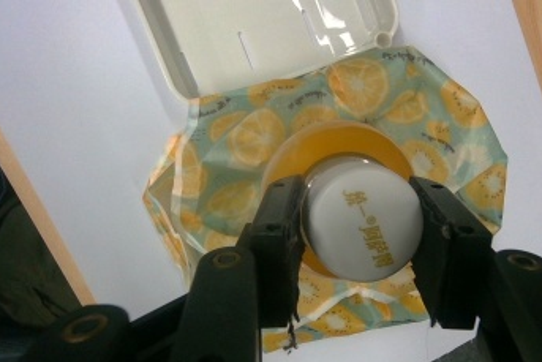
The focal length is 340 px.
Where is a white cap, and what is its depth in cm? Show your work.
Location: (361, 212)
Endpoints: (361, 160), (361, 280)
Span in the image = 280 − 160 = 120 px
Actual span ≈ 3.2 cm
Depth = focal length × actual span / span in the image = 340 × 3.2 / 120 = 9.1 cm
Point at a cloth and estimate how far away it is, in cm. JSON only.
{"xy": [384, 89], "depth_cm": 27.7}
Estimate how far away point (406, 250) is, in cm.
9.2
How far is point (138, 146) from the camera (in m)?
0.31
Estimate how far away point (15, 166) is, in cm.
29.8
